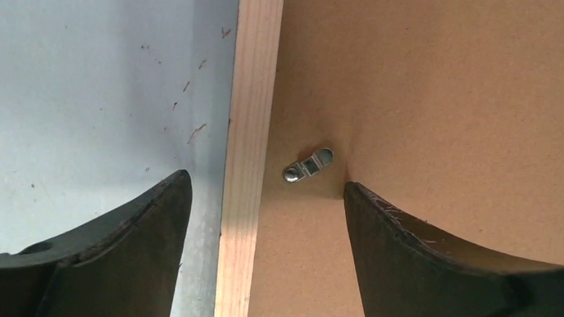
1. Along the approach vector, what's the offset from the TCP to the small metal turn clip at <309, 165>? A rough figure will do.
0.01 meters or so.
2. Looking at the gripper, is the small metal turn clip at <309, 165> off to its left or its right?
Right, no doubt.
